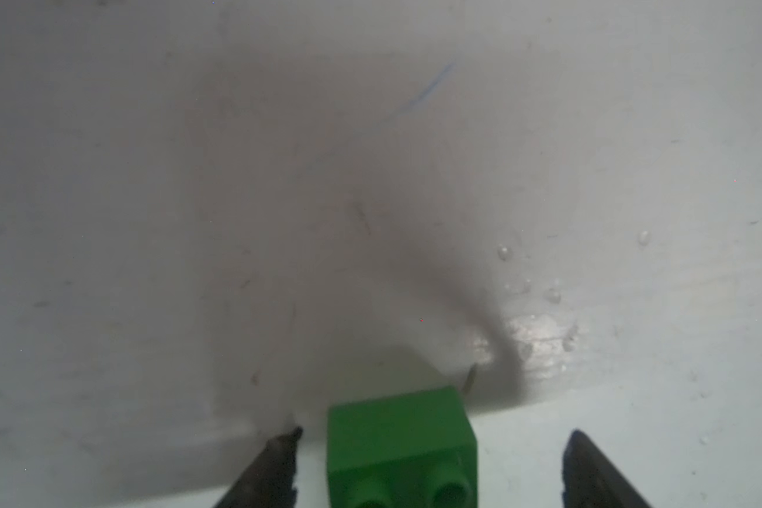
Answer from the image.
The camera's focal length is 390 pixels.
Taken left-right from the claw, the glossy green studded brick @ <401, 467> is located 0.5 cm left.
